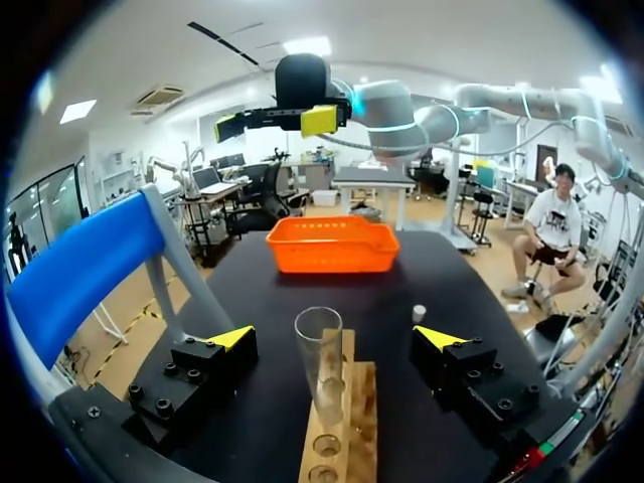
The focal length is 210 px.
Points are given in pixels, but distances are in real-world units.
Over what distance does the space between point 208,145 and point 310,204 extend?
12.760 feet

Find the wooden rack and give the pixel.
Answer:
[340, 444]

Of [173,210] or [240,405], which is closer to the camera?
[240,405]

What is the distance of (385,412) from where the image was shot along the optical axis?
0.675 ft

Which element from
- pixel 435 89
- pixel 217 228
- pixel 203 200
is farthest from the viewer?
pixel 435 89

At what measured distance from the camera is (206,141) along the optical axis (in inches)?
184.55

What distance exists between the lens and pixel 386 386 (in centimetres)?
24.0

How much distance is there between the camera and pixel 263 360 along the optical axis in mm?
283

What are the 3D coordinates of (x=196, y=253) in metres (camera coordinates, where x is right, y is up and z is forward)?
(-1.672, -0.014, 2.258)

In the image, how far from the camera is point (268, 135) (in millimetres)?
4584

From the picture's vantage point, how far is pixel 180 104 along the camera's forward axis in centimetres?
266.2

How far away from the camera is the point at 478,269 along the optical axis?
5.829 feet

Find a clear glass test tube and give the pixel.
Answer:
(319, 368)

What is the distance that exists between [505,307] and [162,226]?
1959 mm

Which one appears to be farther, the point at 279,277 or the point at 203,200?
the point at 203,200

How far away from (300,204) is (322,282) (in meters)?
1.694

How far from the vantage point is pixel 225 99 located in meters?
3.390

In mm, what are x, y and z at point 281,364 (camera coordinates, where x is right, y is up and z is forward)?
(-75, -167, 279)

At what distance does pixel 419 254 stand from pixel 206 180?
217.2 cm
